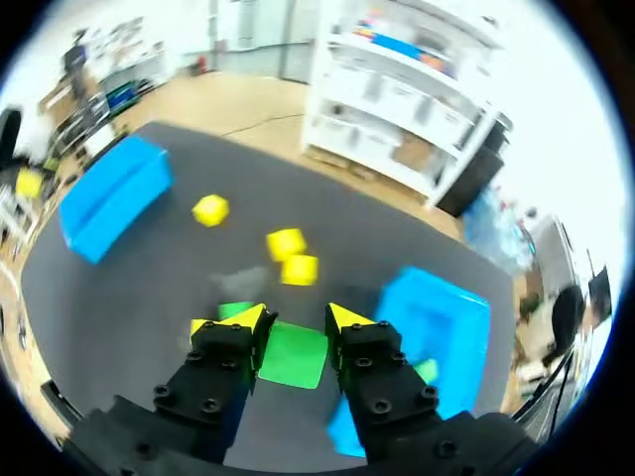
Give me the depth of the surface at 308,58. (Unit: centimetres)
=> It's roughly 216.3 centimetres from the lens.
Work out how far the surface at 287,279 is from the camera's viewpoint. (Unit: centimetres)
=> Approximately 26.3 centimetres.
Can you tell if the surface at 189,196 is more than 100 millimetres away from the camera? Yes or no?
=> yes
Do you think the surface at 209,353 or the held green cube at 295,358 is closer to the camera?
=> The surface at 209,353 is closer.
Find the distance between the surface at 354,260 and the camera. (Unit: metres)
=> 0.305 metres or so.
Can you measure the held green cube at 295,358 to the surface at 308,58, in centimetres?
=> The distance is about 321.5 centimetres.
